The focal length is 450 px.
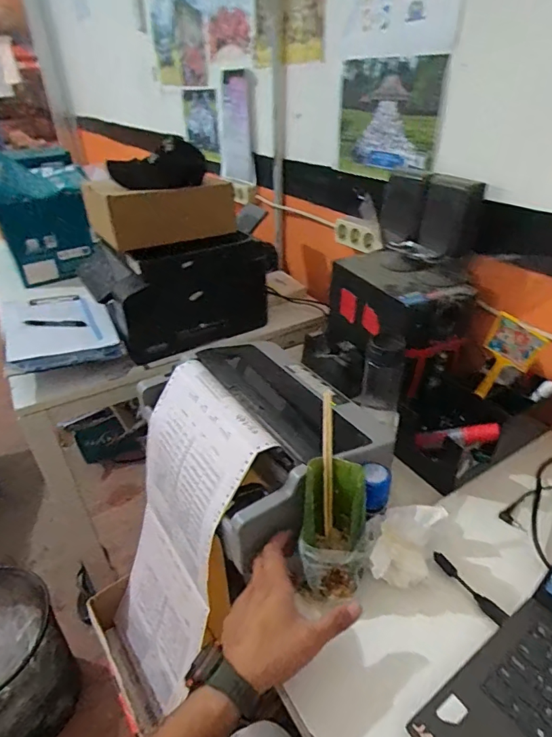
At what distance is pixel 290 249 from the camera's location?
1.29 meters

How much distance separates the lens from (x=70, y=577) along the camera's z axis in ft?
4.18

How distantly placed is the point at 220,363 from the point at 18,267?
33.21 inches

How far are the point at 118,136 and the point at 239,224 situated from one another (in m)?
1.89

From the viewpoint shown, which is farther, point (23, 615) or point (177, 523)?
point (23, 615)

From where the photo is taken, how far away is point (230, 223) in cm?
100.2

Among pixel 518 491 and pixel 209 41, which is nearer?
pixel 518 491

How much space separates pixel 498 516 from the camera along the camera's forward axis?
2.037 feet

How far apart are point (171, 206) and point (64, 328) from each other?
398mm

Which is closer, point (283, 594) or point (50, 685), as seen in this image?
point (283, 594)

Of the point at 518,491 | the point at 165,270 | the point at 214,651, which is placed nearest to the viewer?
the point at 214,651

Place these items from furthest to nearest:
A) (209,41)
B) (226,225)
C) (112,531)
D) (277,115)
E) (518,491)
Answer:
1. (112,531)
2. (209,41)
3. (277,115)
4. (226,225)
5. (518,491)

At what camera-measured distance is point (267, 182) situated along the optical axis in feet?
4.24

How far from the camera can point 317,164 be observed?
1.03m

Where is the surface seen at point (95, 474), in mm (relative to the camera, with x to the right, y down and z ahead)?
(-694, 406, 1739)

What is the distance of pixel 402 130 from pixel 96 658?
1.50 meters

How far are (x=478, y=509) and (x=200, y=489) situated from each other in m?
0.39

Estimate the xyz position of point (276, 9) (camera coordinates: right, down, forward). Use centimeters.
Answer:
(0.1, -79.3, 99.8)

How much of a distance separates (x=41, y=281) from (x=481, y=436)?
1271mm

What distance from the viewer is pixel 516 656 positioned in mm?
467

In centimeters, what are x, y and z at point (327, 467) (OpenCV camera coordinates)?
(6.3, 12.1, 55.0)

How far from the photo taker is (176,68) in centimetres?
153.4

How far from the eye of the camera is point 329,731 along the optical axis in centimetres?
43.7
